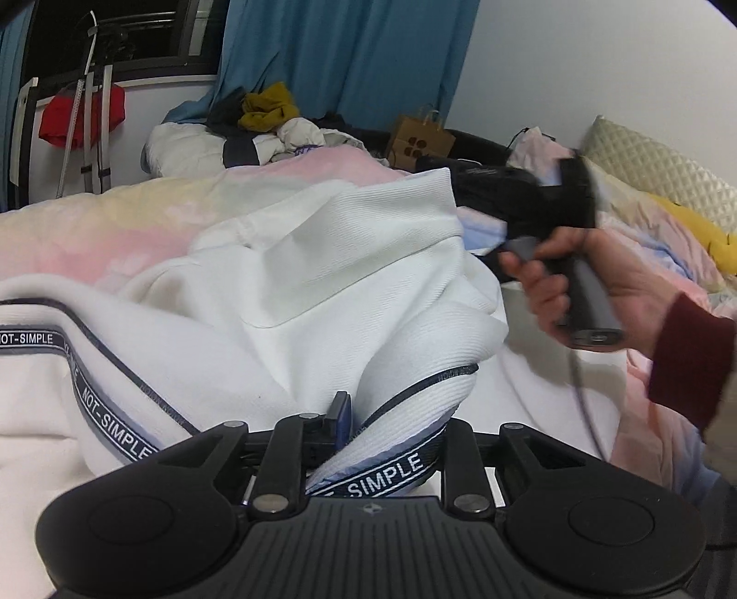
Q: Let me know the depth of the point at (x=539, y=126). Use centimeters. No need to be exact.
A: It's 146 cm away.
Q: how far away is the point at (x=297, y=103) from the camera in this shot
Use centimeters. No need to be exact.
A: The depth is 140 cm.
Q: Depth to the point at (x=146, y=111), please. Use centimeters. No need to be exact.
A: Depth: 103 cm.
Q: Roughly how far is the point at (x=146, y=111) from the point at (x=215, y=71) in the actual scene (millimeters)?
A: Straight line: 376 mm.
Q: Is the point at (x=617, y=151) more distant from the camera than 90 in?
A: no
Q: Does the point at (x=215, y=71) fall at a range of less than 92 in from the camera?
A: yes
